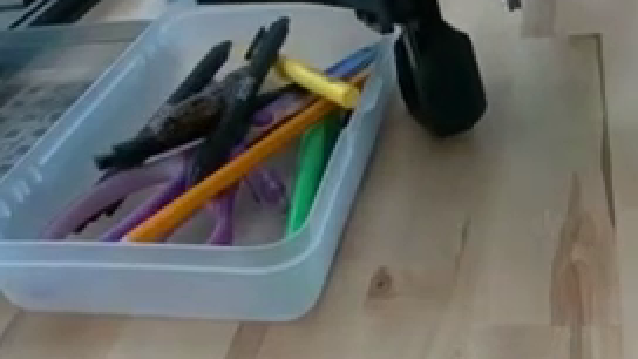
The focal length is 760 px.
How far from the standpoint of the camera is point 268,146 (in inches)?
12.79

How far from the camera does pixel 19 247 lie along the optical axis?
0.894 feet

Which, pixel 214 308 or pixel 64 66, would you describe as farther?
pixel 64 66

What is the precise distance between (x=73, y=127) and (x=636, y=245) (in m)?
0.238

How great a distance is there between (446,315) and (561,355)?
0.139 feet

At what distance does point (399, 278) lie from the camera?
0.903 ft

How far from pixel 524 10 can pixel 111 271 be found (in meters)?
0.288

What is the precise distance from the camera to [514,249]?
0.274 m

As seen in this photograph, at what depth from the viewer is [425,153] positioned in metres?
0.338

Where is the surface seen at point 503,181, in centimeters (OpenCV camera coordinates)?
(7.6, 0.1, 31.0)

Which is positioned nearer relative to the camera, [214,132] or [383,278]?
[383,278]

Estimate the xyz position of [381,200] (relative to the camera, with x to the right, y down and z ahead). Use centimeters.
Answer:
(2.6, 0.9, 31.7)

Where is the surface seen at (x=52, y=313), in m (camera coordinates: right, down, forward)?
(-0.102, 0.052, 0.301)

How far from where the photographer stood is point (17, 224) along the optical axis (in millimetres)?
305

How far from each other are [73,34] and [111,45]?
0.025 m

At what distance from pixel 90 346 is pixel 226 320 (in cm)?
5.1

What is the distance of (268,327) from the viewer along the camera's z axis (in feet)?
0.883

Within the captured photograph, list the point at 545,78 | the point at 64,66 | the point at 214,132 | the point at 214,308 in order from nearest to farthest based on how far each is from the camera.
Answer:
the point at 214,308
the point at 214,132
the point at 545,78
the point at 64,66

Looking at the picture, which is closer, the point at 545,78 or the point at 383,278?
the point at 383,278

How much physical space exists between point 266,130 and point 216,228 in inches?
2.42

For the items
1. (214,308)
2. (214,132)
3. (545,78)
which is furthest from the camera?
(545,78)

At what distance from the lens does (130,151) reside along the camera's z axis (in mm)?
321

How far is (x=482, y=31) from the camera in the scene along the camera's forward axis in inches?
16.81
